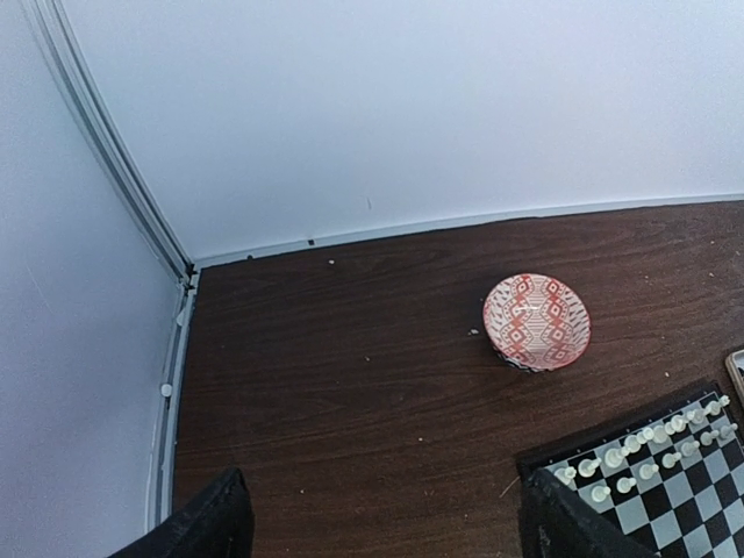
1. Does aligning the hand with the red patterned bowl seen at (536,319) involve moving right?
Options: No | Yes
Yes
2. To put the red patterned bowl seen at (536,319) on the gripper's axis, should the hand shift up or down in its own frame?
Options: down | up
down
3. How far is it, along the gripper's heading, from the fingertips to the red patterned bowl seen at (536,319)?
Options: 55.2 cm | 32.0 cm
32.0 cm
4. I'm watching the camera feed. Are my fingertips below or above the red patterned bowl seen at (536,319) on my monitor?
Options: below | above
below
